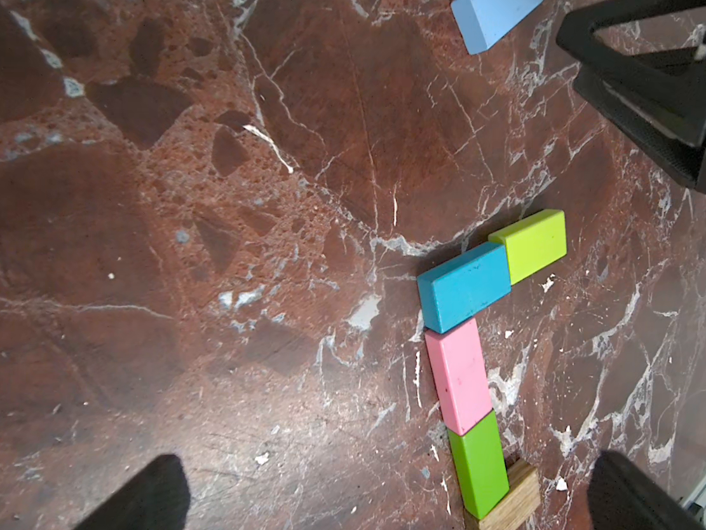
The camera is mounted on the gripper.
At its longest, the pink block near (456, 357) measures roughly 60 mm.
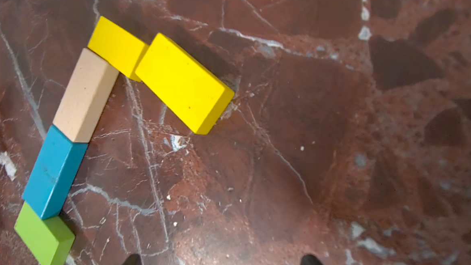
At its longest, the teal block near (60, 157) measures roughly 59 mm.
